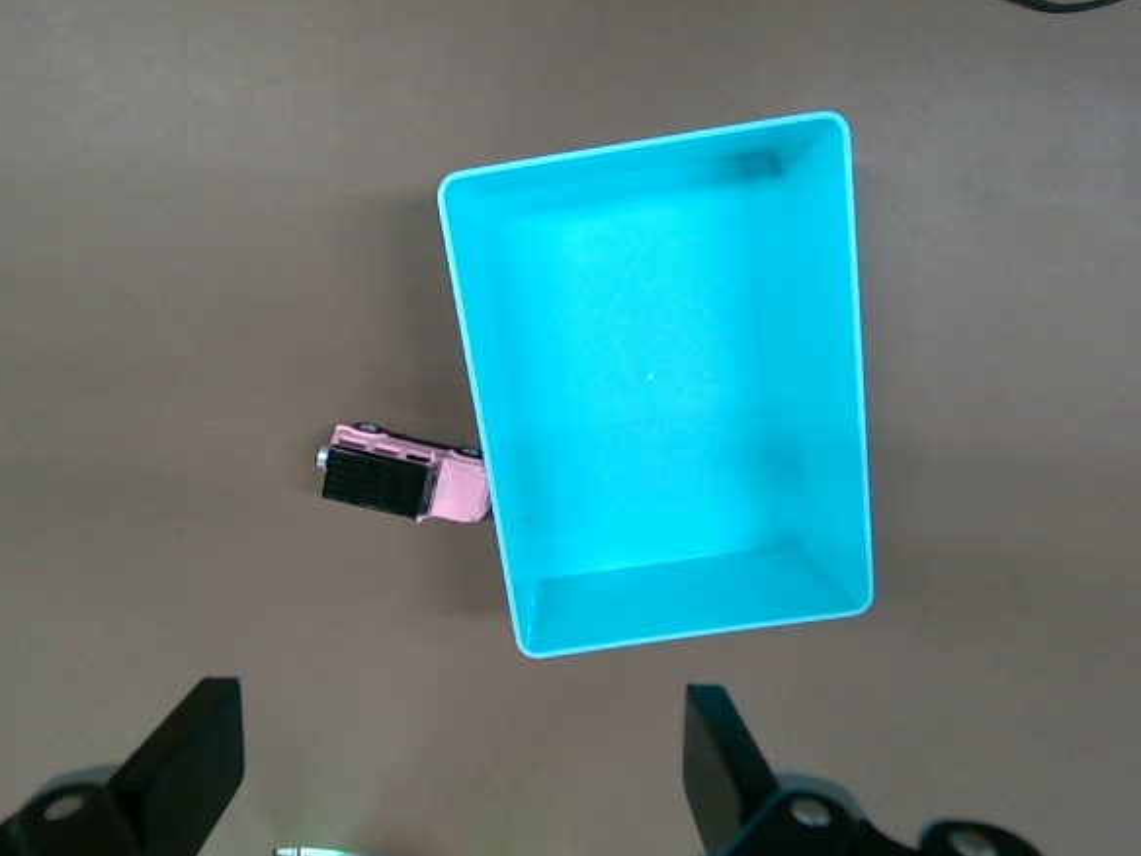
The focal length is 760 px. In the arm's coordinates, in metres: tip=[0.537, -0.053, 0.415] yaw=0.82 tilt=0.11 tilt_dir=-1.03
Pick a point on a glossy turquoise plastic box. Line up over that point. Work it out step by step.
Glossy turquoise plastic box: at (657, 292)
Spot straight below the gripper: (516, 379)
Gap right in the image: about 0.104 m
Gap up in the image: about 0.064 m
Image right, in the arm's axes = (cos(yaw), sin(yaw)) = (cos(0.82), sin(0.82)) = (0.682, 0.731)
Image up, in the arm's axes = (-sin(yaw), cos(yaw)) = (-0.731, 0.682)
Move = gap right * image right + gap up * image up = 0.104 * (0.682, 0.731) + 0.064 * (-0.731, 0.682) = (0.024, 0.120) m
New position = tip + move = (0.537, -0.053) + (0.024, 0.120) = (0.561, 0.067) m
Distance to move = sqrt(0.024^2 + 0.120^2) = 0.122 m
Lined up before the move (within 0.02 m)? 0.122 >= 0.02, so no
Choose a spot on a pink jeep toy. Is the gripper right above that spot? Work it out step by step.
Pink jeep toy: at (387, 471)
Spot straight below the gripper: (516, 379)
Gap right in the image: about -0.093 m
Gap up in the image: about -0.059 m
Image right, in the arm's axes = (cos(yaw), sin(yaw)) = (cos(0.82), sin(0.82)) = (0.682, 0.731)
Image up, in the arm's axes = (-sin(yaw), cos(yaw)) = (-0.731, 0.682)
Move = gap right * image right + gap up * image up = -0.093 * (0.682, 0.731) + (-0.059) * (-0.731, 0.682) = (-0.020, -0.108) m
New position = tip + move = (0.537, -0.053) + (-0.020, -0.108) = (0.517, -0.161) m
Distance to move = sqrt((-0.020)^2 + (-0.108)^2) = 0.110 m
Lined up (within 0.02 m)? 0.110 >= 0.02, so no
